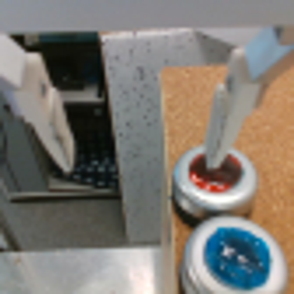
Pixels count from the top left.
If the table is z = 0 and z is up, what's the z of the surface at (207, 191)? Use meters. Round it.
0.04

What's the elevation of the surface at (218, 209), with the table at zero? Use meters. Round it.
0.03

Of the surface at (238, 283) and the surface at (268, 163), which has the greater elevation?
surface at (238, 283)

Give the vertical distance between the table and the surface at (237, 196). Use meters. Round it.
0.04

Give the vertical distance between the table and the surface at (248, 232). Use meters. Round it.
0.04

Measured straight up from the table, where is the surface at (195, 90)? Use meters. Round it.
0.00

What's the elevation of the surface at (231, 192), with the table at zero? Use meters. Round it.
0.04

